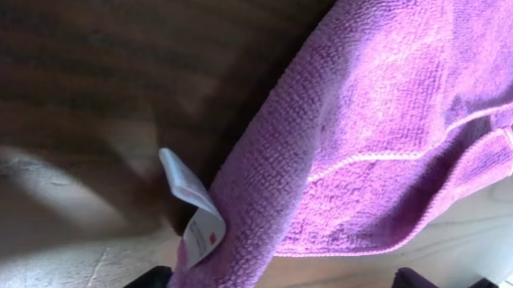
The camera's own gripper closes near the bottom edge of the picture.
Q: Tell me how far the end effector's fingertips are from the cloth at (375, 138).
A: 7.0 cm
